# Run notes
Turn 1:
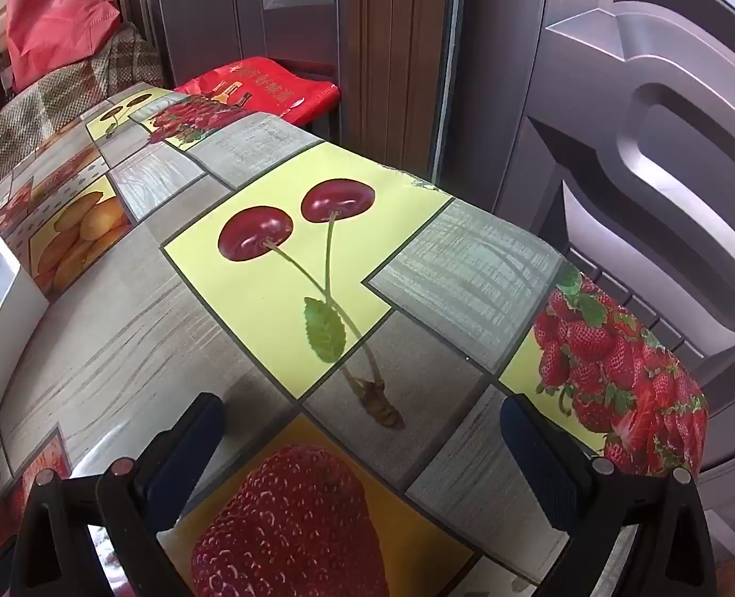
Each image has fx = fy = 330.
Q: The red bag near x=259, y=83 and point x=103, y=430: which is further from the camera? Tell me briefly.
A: The red bag near x=259, y=83 is farther.
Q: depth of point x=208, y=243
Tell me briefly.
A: 15.6 cm, roughly.
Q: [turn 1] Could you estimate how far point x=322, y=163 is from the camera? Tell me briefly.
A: The camera is 19.2 cm from point x=322, y=163.
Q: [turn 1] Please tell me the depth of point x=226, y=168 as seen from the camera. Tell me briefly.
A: Maybe 19.3 cm.
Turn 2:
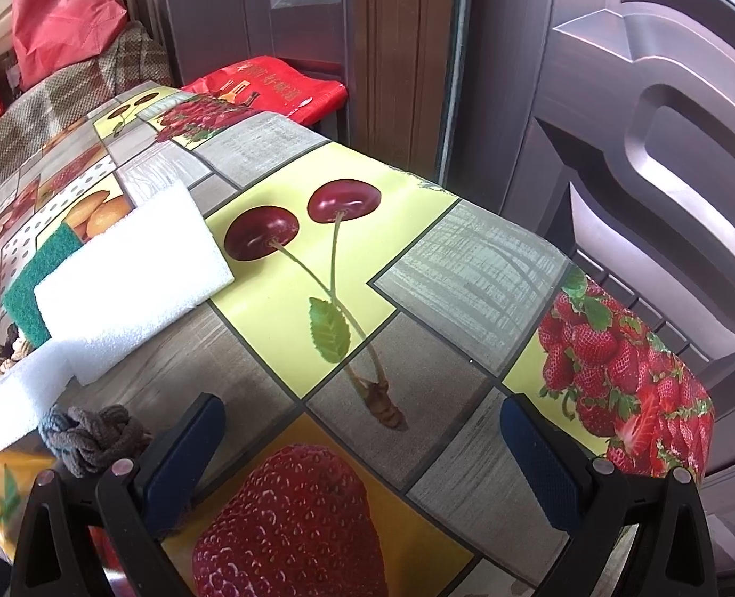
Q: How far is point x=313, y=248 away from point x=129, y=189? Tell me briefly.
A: 17.5 cm or so.
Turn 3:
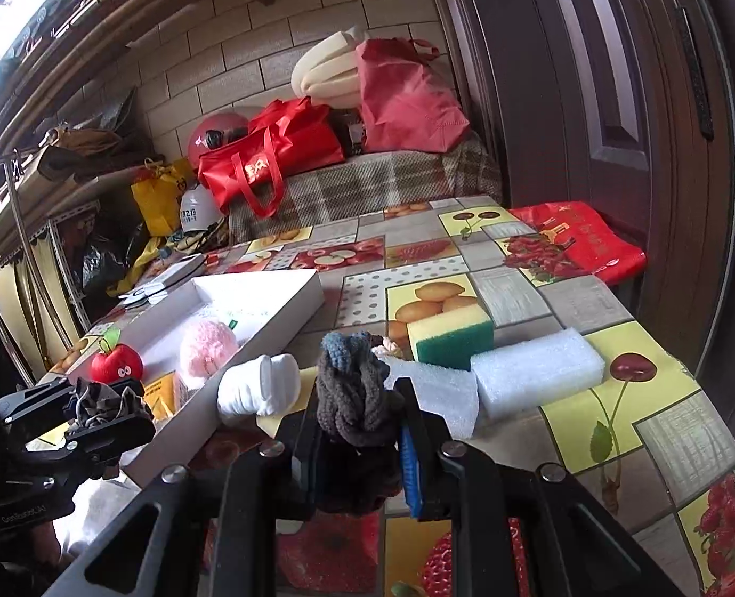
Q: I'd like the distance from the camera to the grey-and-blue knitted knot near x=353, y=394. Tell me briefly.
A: The grey-and-blue knitted knot near x=353, y=394 sits about 8.9 cm away.
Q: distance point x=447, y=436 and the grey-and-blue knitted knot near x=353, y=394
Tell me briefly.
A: I get 3.0 cm.
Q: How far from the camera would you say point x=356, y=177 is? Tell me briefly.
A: Maybe 79.5 cm.
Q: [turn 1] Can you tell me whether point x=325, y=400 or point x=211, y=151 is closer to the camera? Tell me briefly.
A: Closer: point x=325, y=400
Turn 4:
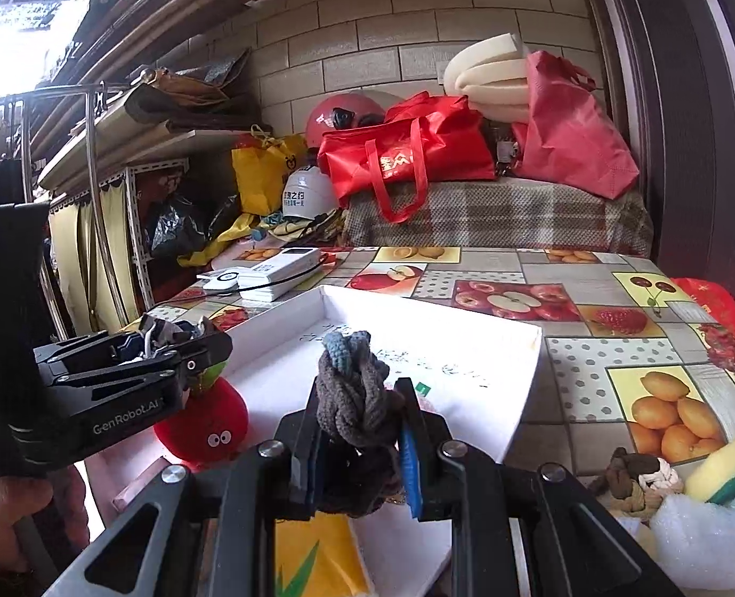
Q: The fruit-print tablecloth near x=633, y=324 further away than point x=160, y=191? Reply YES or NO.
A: NO
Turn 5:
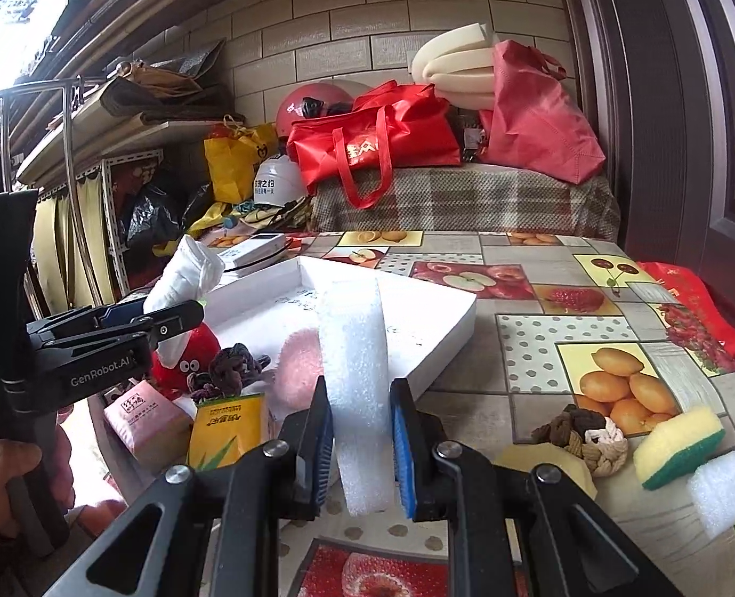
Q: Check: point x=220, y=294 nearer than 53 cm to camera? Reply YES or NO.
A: YES
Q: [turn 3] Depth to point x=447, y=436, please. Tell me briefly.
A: About 8.6 cm.
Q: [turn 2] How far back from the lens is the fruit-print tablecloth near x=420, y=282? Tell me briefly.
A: 13.7 cm or so.
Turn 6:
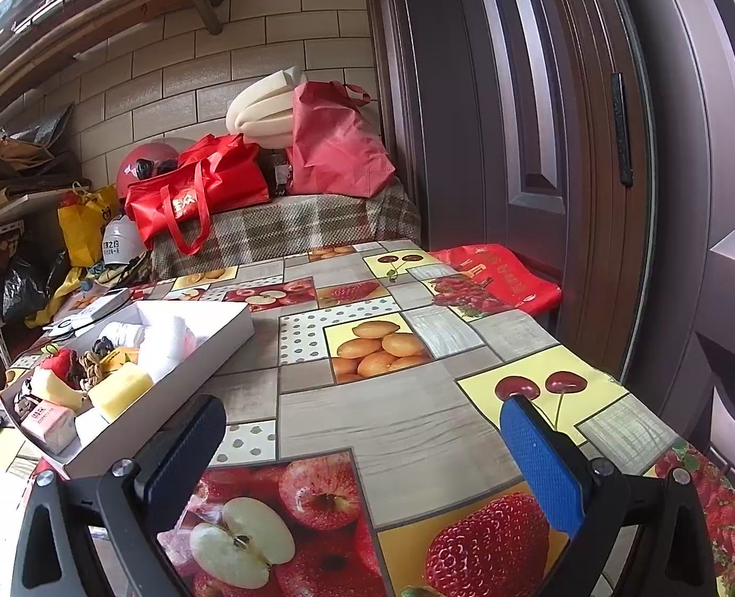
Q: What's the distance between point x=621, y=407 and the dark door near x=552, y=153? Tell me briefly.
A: Estimated: 56.4 cm.
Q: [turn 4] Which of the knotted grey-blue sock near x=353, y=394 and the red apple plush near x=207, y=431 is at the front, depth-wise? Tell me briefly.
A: I'd say the knotted grey-blue sock.
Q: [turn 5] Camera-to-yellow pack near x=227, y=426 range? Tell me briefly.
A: It's about 17.4 cm away.
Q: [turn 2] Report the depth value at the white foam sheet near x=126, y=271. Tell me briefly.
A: Around 10.7 cm.
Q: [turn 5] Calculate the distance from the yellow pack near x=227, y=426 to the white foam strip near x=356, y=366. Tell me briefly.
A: Just about 12.2 cm.
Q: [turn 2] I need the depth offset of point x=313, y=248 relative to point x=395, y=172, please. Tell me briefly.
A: Depth difference is -3.1 cm.
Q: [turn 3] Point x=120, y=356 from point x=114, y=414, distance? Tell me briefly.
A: Around 19.2 cm, point to point.
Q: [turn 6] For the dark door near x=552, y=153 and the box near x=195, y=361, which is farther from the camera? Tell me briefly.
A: The dark door is farther.
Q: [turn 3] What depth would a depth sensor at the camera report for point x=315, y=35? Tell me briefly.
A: Its depth is about 88.5 cm.
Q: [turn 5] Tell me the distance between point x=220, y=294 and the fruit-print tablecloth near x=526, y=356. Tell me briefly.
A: About 32.4 cm apart.
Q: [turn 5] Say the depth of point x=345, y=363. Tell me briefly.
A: Depth: 10.0 cm.
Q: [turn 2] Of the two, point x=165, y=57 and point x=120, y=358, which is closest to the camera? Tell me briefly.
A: Point x=120, y=358, I think.
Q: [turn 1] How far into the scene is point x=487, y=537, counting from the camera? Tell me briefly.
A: 8.2 cm or so.
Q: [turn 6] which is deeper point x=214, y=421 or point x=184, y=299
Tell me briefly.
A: Point x=184, y=299 is farther.
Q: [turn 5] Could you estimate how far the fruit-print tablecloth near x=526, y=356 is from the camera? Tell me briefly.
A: It's 26.6 cm away.
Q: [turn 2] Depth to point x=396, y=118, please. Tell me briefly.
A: I'd say 31.6 cm.
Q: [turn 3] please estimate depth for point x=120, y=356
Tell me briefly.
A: About 29.3 cm from the camera.
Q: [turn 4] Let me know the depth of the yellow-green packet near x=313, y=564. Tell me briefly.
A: 10.3 cm from the camera.
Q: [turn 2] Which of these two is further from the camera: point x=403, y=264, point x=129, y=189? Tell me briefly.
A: Point x=129, y=189 is deeper.
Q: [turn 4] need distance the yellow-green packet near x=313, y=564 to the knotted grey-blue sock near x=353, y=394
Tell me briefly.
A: They're about 8.6 cm apart.
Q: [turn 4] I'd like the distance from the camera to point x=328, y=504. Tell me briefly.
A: Depth: 8.8 cm.
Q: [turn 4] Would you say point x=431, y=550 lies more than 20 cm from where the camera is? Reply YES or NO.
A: NO
